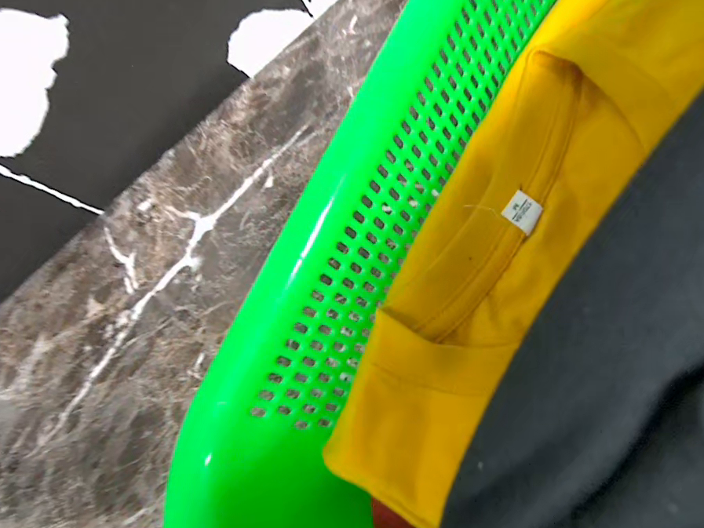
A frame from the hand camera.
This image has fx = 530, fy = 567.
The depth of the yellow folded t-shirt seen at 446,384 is 22.1 centimeters.
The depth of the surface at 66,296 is 46.0 centimeters.
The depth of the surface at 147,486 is 35.3 centimeters.
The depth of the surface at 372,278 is 24.4 centimeters.
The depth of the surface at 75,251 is 47.4 centimeters.
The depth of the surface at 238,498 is 20.9 centimeters.
